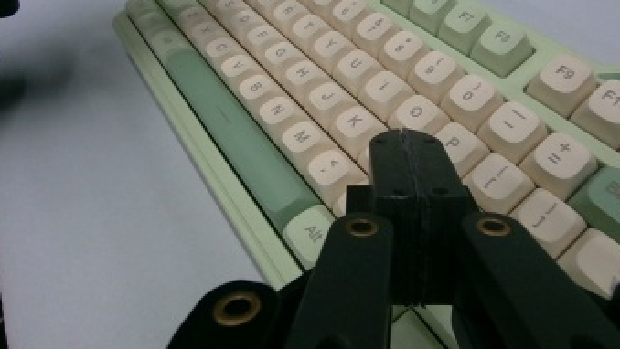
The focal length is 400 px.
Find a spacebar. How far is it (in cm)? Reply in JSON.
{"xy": [280, 190], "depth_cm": 14.2}
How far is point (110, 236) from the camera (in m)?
0.174
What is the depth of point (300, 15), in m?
0.196
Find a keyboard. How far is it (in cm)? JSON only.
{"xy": [333, 50], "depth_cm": 17.7}
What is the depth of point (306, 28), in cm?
18.9
